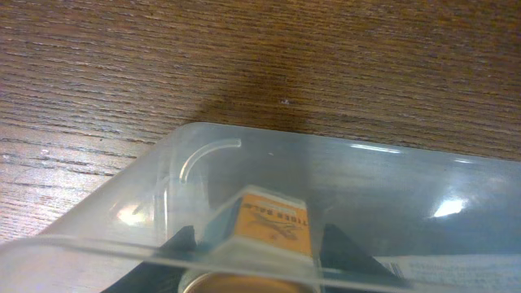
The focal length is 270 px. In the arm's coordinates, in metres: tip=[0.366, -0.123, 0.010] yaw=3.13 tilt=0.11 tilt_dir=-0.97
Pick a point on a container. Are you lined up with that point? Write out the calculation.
Container: at (415, 223)
Where the gripper would land: (261, 210)
Gap right in the image ≈ 0.064 m
Gap up in the image ≈ -0.002 m
Image right, in the arm's axes = (cos(yaw), sin(yaw)) = (cos(3.13), sin(3.13)) = (-1.000, 0.012)
Image up, in the arm's axes = (-sin(yaw), cos(yaw)) = (-0.012, -1.000)
Move = gap right · image right + gap up · image up = 0.064 · (-1.000, 0.012) + (-0.002) · (-0.012, -1.000) = (-0.064, 0.003) m
New position = tip + move = (0.366, -0.123) + (-0.064, 0.003) = (0.302, -0.120) m
Length of the move = √((-0.064)² + 0.003²) = 0.064 m
Lined up (within 0.02 m)? 0.064 ≥ 0.02, so no
